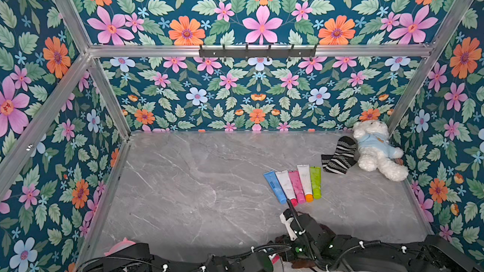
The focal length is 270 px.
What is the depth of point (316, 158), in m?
1.135
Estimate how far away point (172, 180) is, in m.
1.068
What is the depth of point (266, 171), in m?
1.086
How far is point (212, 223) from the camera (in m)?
0.955
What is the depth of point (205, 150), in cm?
116.3
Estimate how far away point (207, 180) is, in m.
1.063
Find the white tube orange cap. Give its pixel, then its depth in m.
(304, 170), 1.082 m
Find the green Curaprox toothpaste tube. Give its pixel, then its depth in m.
(316, 171), 1.080 m
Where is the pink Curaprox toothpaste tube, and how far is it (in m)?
(295, 176), 1.064 m
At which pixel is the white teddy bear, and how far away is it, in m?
(376, 153), 1.044 m
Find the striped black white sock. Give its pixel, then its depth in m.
(346, 153), 1.121 m
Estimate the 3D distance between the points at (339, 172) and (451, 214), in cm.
37.6
